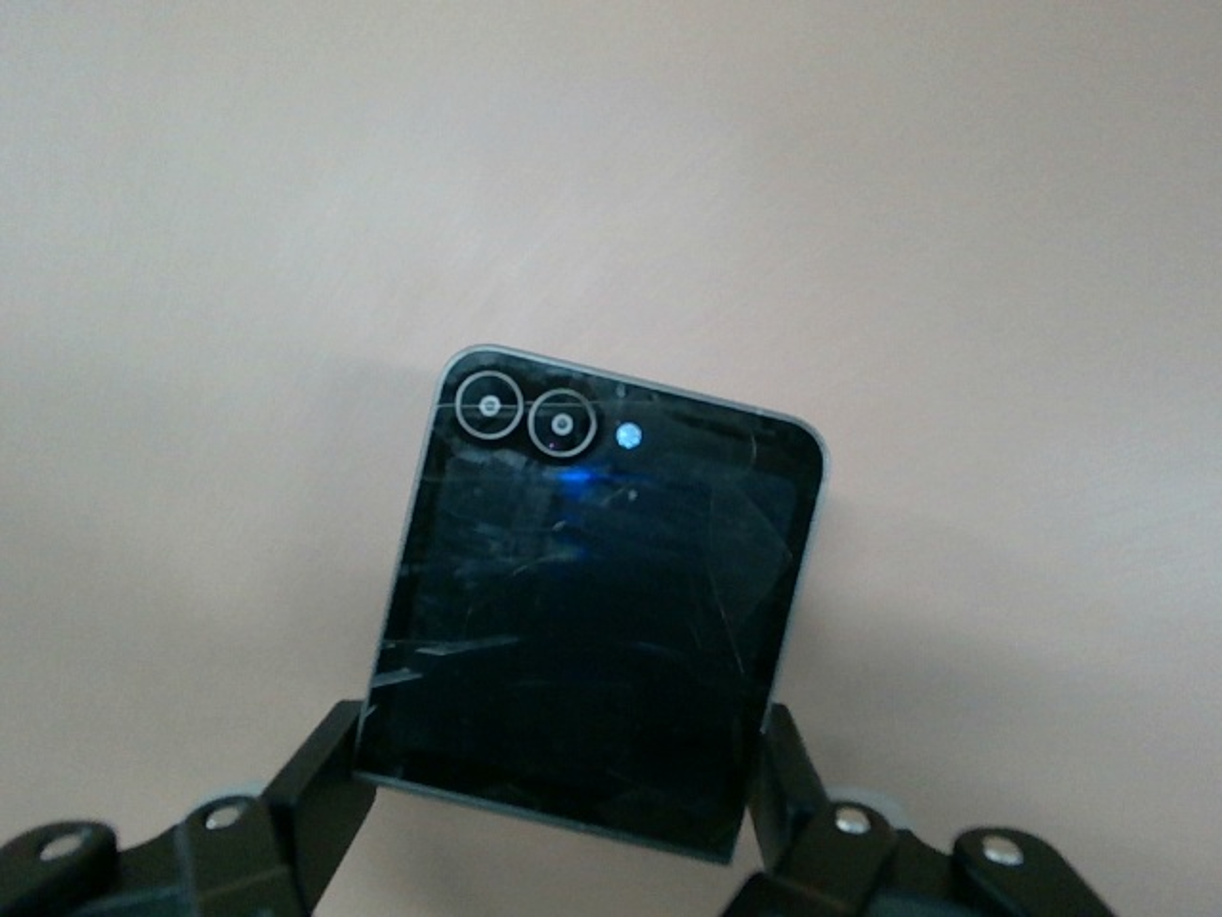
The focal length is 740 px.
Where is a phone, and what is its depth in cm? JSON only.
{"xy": [608, 526], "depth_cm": 13.8}
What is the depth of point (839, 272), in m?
0.189
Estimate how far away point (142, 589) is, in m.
0.190
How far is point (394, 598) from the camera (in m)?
0.138
